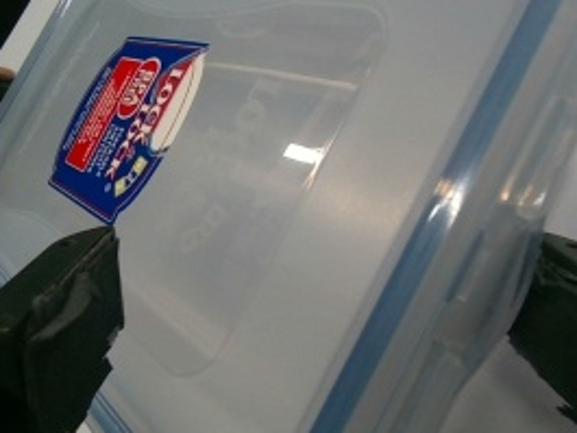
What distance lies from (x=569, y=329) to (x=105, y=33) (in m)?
0.157

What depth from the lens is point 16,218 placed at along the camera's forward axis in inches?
5.95

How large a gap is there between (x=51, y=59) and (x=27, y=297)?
137 mm

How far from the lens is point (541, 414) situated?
4.46 inches

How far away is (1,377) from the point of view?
0.063m

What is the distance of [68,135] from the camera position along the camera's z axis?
14.6 centimetres

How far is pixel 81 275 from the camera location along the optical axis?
7.8 cm

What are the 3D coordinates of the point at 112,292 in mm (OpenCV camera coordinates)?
(-33, 14, 88)

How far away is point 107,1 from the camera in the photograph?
0.554ft

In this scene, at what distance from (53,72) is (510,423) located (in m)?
0.182

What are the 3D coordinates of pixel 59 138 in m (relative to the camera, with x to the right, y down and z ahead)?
(-0.074, -0.025, 0.150)

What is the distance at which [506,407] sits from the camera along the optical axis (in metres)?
0.118

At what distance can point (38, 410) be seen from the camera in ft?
0.216

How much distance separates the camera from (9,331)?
0.200 feet

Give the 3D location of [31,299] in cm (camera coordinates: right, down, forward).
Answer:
(-3.8, 1.2, 6.8)
